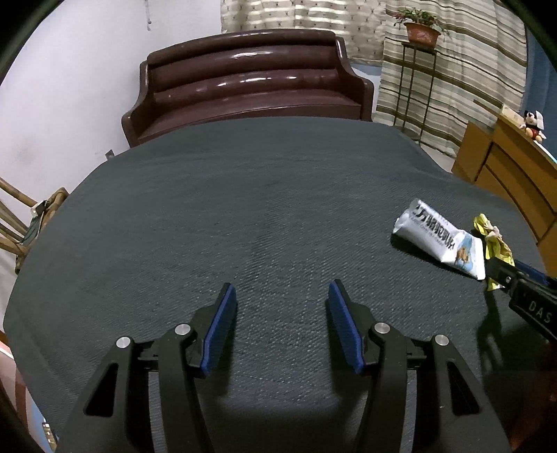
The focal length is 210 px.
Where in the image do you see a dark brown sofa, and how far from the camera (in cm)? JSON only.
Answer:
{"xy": [244, 84], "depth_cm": 136.4}

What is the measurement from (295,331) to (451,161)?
2.024 m

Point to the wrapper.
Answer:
(493,240)

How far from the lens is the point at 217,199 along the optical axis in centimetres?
20.0

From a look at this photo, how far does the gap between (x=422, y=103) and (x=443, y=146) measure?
434 mm

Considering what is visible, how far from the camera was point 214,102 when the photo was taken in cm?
136.2

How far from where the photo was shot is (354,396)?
0.288 feet

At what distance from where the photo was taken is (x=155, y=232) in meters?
0.175

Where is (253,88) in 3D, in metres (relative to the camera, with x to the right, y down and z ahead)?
(-0.226, -1.156, 1.397)

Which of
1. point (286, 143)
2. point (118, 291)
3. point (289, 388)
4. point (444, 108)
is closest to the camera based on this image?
point (289, 388)

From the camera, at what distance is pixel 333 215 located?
0.177 m

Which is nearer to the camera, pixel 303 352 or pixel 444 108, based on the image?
pixel 303 352

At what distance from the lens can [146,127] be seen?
3.899 feet

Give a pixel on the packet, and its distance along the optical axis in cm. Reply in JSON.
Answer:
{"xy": [440, 239], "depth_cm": 13.3}

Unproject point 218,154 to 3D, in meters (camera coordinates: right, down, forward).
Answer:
(-0.086, -0.108, 0.267)

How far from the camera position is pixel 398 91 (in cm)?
134.1

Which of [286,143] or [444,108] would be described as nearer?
[286,143]

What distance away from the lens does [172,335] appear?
68 millimetres

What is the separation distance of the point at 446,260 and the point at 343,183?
0.124 metres

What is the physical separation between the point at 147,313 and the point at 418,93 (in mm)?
2023
